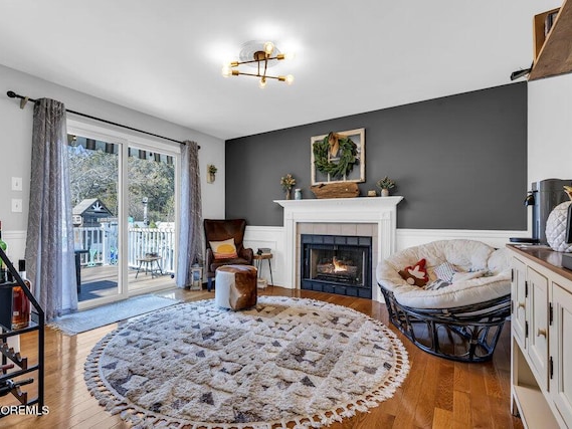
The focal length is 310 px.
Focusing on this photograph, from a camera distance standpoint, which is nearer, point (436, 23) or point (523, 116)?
point (436, 23)

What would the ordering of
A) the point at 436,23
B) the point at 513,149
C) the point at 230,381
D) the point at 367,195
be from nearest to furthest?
the point at 230,381, the point at 436,23, the point at 513,149, the point at 367,195

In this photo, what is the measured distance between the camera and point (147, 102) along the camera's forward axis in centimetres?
379

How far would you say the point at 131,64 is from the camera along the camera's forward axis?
9.32 feet

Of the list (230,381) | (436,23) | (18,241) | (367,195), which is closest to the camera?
(230,381)

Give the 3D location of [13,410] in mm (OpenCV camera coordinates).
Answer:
(-1487, 1069, 1597)

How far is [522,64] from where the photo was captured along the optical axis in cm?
299

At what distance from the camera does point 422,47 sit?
2666 millimetres

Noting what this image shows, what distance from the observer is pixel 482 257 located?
10.6 feet

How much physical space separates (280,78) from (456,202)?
2.53m

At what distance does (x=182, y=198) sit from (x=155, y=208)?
428 millimetres

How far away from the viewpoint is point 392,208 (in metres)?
4.04

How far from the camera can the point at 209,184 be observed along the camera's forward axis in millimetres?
5249

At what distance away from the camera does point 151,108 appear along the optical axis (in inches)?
156

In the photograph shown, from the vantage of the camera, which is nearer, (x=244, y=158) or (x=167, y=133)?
(x=167, y=133)

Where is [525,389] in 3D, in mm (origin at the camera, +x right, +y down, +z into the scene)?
(1263, 926, 1685)

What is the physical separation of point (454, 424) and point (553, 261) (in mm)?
1128

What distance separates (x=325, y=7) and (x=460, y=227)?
2.85 metres

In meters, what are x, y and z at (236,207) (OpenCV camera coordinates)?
(-0.90, -0.13, 5.49)

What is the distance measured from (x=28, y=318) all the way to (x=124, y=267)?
7.57 ft

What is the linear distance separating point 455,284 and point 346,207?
2.09m

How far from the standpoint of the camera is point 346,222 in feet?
14.4

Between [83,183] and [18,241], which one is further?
[83,183]
